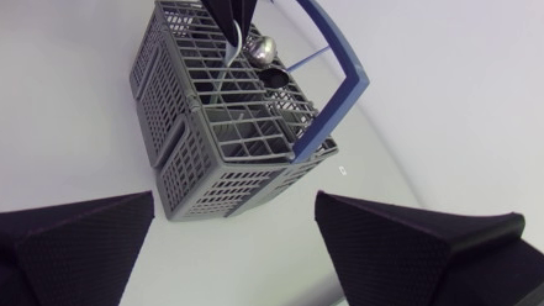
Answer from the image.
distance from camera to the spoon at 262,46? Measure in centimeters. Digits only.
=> 27.9
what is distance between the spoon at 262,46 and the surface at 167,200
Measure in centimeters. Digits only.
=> 18.5
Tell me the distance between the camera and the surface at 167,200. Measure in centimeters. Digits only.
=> 25.4
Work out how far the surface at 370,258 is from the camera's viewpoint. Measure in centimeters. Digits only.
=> 7.3
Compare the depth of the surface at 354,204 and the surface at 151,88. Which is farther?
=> surface at 151,88
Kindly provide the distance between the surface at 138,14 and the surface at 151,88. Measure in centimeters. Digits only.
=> 26.2
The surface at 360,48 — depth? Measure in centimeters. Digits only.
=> 73.5
